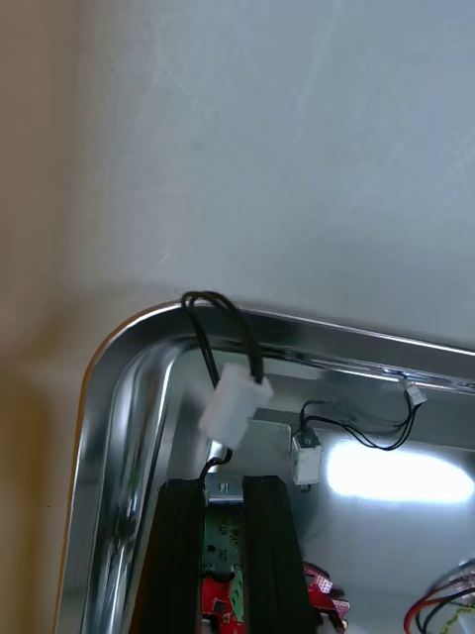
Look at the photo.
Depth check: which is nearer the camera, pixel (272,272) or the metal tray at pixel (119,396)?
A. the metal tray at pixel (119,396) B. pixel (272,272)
A.
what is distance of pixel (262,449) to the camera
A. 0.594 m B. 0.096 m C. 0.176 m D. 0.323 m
C.
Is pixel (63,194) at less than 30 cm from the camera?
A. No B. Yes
B.
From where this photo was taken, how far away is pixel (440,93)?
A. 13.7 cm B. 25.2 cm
A.
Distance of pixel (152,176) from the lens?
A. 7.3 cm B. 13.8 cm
B.
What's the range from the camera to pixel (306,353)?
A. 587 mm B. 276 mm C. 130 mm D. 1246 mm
C.
